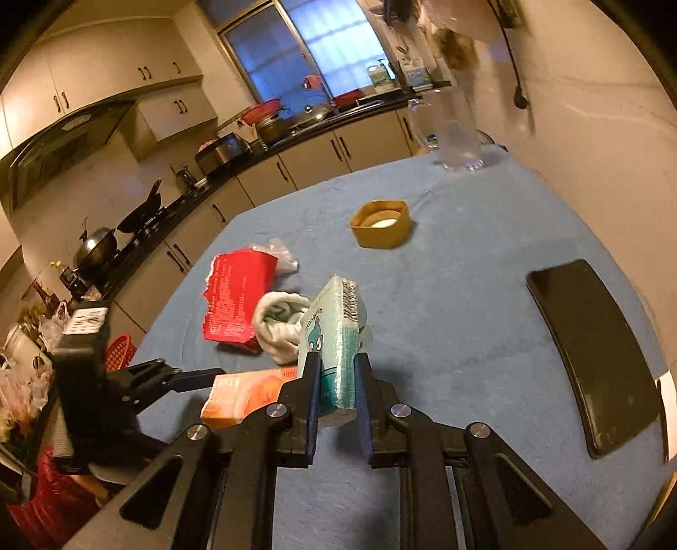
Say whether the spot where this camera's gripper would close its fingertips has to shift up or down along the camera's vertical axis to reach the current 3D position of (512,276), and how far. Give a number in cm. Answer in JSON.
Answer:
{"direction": "up", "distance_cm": 5.1}

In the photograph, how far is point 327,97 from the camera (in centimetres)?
156.5

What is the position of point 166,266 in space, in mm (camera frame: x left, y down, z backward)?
(784, -122, -1028)

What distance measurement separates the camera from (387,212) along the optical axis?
331mm

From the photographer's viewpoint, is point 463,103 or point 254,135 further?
point 254,135

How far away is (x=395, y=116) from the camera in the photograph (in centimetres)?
112.4

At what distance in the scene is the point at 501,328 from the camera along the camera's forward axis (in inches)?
6.71

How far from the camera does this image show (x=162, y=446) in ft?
0.420

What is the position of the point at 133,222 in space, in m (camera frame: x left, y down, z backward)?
(1.083, -0.376, -1.059)

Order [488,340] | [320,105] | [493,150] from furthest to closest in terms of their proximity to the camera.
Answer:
[320,105], [493,150], [488,340]

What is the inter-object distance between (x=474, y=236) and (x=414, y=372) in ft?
0.570

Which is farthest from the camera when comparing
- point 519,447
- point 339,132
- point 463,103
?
point 339,132

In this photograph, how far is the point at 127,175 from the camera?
4.027 ft

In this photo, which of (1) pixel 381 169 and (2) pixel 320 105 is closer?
(1) pixel 381 169

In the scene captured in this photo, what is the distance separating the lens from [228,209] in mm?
1461

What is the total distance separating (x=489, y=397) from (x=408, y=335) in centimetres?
8.5

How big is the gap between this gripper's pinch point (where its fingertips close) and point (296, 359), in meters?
0.107

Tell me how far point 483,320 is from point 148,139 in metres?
1.960

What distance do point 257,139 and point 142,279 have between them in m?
1.099

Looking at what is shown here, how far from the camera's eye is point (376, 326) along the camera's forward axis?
8.86 inches

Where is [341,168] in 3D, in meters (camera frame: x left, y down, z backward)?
(-0.047, -0.732, -1.408)

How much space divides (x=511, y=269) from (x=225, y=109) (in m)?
2.358

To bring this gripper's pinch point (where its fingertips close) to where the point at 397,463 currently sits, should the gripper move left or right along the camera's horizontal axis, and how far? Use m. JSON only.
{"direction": "right", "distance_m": 0.018}

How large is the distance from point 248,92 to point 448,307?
2.286m

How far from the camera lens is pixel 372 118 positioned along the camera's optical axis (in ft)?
3.811

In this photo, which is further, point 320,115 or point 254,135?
point 320,115

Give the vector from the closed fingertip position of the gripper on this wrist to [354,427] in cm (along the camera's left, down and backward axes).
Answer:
(-1.3, 5.9, -3.5)
